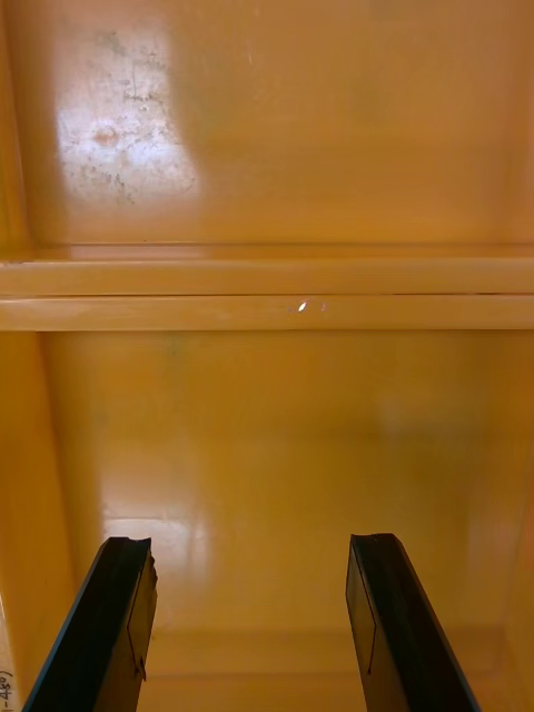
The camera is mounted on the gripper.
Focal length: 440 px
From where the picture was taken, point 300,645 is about 31 cm away.
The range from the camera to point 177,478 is 28 cm.
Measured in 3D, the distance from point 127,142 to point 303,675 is 37 cm.
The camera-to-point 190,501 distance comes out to 28 cm.
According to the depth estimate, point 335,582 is 30 cm from the camera.
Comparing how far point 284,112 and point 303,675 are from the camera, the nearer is point 284,112.
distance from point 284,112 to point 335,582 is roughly 29 cm
